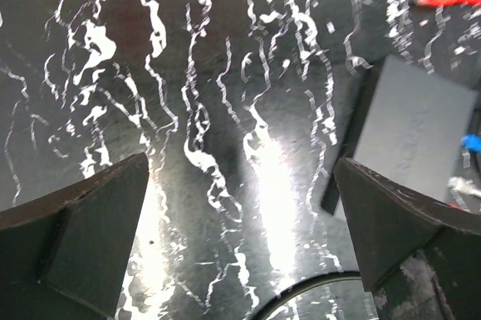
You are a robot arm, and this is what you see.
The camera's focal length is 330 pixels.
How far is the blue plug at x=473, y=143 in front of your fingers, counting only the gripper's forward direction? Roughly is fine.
11 centimetres
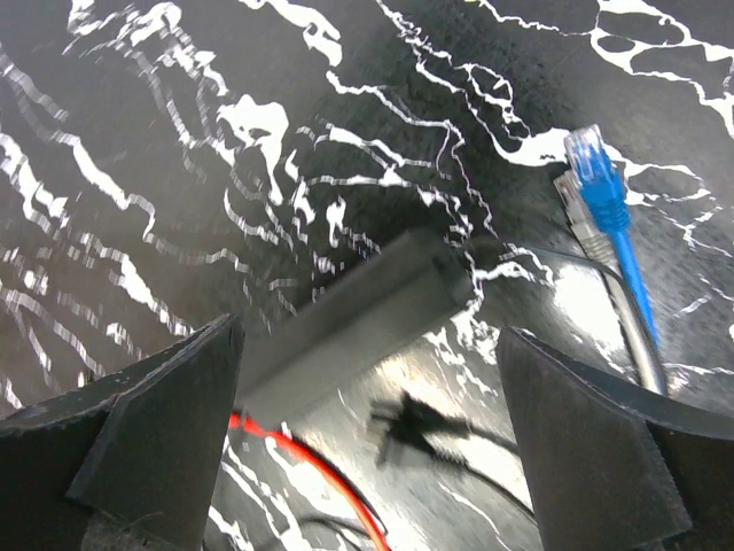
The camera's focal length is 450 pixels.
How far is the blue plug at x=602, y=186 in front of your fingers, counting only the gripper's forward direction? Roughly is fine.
7 centimetres
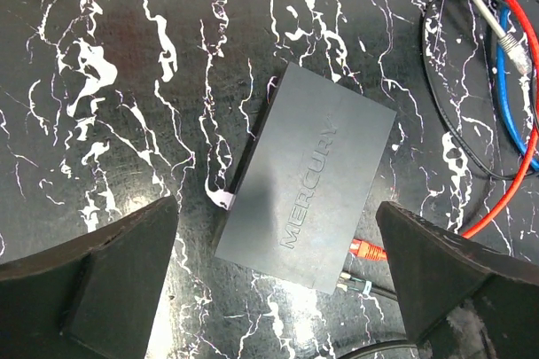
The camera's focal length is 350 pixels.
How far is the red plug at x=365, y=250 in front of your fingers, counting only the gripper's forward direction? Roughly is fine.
5 centimetres
